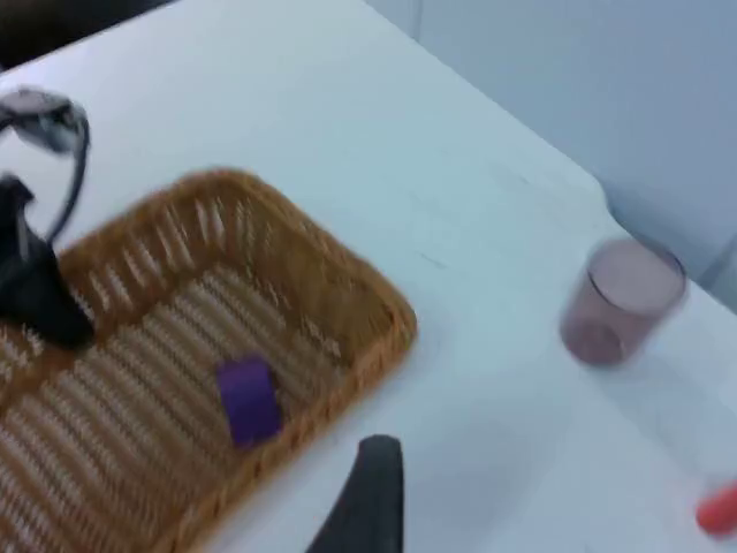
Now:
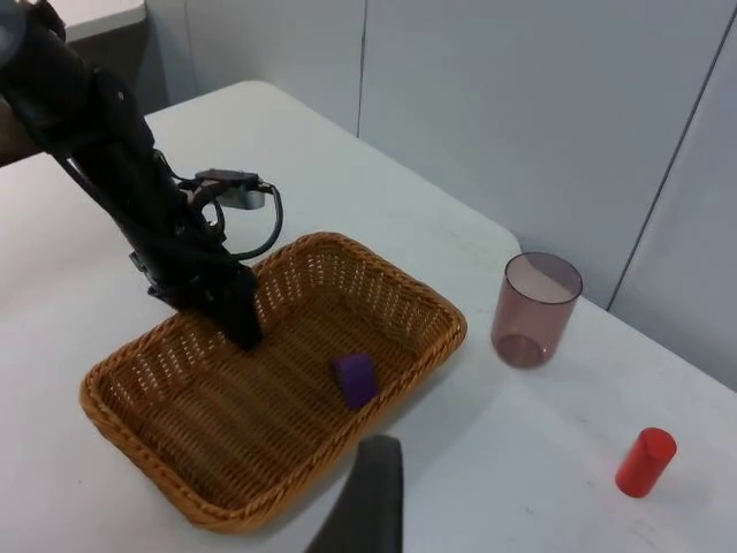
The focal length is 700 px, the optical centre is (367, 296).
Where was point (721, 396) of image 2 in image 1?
out of view
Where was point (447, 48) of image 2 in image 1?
out of view
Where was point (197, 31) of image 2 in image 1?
out of view
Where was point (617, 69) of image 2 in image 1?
out of view
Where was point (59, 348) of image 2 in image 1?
hidden
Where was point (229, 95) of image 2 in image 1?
out of view
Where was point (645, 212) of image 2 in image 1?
out of view
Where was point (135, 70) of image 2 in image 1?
out of view
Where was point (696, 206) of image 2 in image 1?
out of view
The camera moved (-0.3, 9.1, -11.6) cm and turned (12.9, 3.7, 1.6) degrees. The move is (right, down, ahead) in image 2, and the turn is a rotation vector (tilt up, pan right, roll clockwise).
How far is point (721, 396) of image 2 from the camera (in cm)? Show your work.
Same point in image 1: out of view, so can't triangulate
Depth by eye ≈ 67.8 cm
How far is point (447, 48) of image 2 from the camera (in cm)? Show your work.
Same point in image 1: out of view, so can't triangulate
Depth by eye ≈ 79.3 cm
